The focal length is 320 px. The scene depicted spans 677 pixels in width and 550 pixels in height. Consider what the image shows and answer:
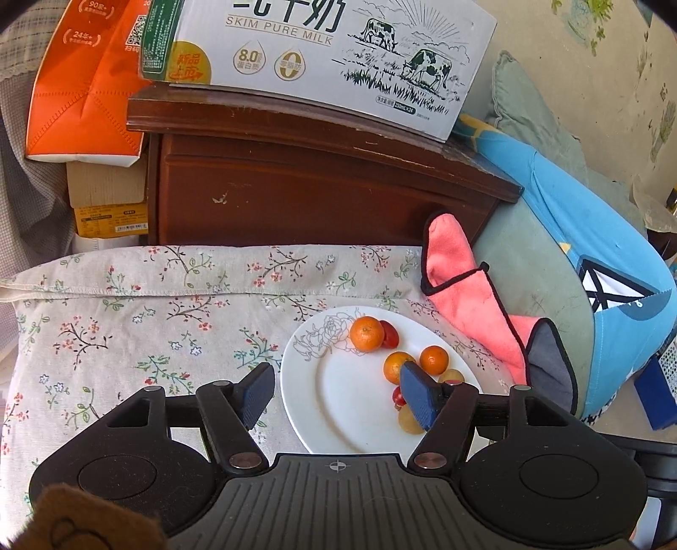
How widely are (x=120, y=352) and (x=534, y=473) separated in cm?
27.3

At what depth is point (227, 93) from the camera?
23.7 cm

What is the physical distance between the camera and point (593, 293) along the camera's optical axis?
0.973ft

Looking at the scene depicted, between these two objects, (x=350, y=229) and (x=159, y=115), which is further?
(x=350, y=229)

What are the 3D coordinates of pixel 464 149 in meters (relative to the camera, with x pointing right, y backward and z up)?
(0.196, -0.429, 0.223)

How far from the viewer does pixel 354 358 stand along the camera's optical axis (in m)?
0.29

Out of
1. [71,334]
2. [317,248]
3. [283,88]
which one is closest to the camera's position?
[71,334]

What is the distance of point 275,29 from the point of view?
0.708ft

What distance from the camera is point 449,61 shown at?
0.29 metres

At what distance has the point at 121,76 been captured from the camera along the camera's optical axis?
228 millimetres

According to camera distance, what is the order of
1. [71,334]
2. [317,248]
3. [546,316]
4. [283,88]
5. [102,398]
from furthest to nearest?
[546,316] > [317,248] > [283,88] > [71,334] > [102,398]

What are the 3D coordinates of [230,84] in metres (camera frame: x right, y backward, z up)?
(-0.103, -0.240, 0.198)

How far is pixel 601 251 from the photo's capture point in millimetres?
286

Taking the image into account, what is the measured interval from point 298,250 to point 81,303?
0.749ft

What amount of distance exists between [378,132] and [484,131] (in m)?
0.30

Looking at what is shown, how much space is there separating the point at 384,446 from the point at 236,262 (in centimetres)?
21.2

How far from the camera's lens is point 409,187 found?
34.4 cm

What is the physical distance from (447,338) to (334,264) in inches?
6.39

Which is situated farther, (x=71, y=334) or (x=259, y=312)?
(x=259, y=312)

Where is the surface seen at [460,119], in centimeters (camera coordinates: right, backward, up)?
(22.8, -49.9, 32.5)

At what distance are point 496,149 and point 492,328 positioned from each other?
291 mm

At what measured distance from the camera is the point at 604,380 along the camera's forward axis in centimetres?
27.6
